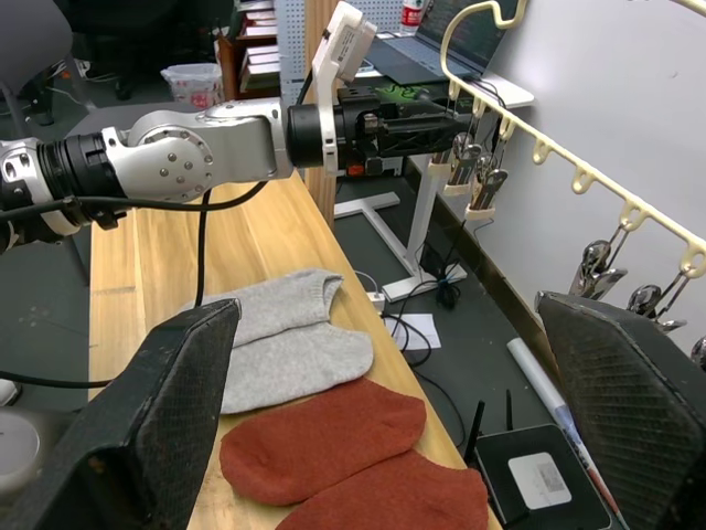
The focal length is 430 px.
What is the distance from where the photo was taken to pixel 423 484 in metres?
0.34

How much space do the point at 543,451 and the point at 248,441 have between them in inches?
35.71

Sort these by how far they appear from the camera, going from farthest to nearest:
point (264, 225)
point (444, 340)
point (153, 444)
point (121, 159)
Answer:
point (444, 340) > point (264, 225) > point (121, 159) > point (153, 444)

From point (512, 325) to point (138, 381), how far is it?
4.482 ft

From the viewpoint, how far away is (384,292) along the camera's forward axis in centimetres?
137.7

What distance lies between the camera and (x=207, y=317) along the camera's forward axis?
8.7 centimetres

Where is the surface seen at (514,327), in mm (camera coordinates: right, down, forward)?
(489, 203, 1313)

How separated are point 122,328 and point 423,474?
12.49 inches

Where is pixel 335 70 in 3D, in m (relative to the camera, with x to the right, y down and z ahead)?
(-0.012, -0.125, 0.281)

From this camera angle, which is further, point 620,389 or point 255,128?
point 255,128

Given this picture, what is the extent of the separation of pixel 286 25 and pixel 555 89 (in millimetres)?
795

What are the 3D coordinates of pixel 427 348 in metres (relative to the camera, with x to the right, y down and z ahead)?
(0.211, 0.252, 1.244)

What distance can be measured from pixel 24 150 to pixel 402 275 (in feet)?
4.08

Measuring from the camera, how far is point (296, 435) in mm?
357

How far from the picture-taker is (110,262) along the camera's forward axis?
49.5 centimetres

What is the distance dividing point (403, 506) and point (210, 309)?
11.86 inches

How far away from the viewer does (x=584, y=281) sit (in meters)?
0.22

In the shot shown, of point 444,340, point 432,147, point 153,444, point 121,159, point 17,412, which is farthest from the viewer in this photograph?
point 444,340

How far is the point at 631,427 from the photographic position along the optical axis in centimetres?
7.1

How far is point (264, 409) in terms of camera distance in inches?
14.82

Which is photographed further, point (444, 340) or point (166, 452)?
point (444, 340)

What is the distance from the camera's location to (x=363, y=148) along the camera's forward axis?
1.012ft
